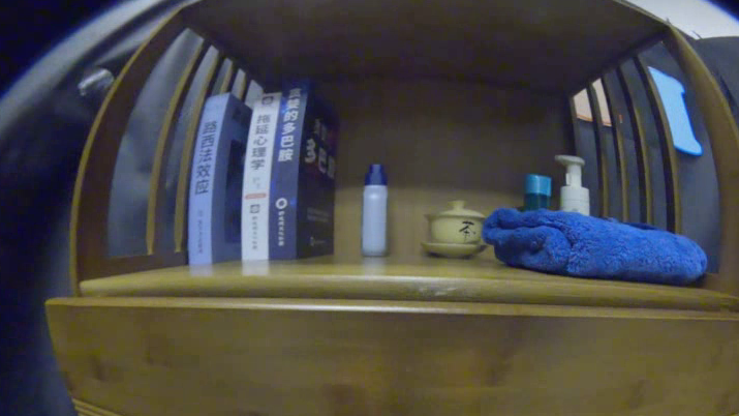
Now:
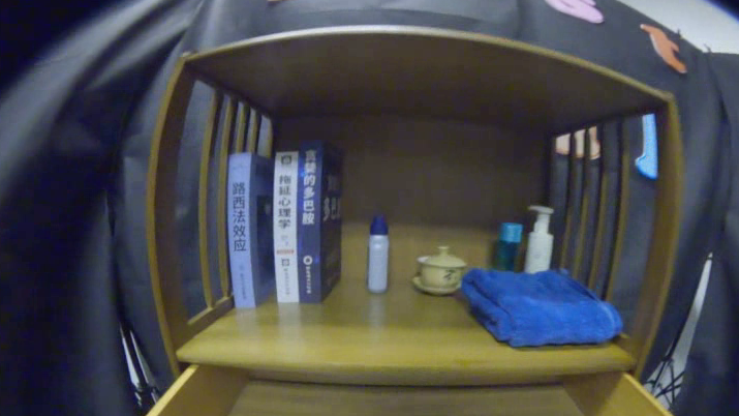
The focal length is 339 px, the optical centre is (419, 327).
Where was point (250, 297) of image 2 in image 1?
[207, 250]
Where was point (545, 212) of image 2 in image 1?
[575, 162]
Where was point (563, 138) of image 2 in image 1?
[581, 95]
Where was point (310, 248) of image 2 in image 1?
[285, 190]
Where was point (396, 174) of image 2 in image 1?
[398, 134]
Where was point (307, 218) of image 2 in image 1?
[284, 155]
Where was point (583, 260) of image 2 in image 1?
[632, 214]
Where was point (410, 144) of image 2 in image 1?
[413, 104]
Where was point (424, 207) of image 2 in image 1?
[432, 168]
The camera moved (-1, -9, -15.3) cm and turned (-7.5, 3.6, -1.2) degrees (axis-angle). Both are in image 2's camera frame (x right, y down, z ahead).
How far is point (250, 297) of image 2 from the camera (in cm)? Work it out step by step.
Same point in image 1: (207, 250)
Lens distortion: too large to triangulate
Depth by eye ≈ 43.0 cm
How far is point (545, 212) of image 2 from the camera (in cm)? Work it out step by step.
Same point in image 1: (575, 162)
Lens distortion: too large to triangulate
Depth by eye ≈ 52.3 cm
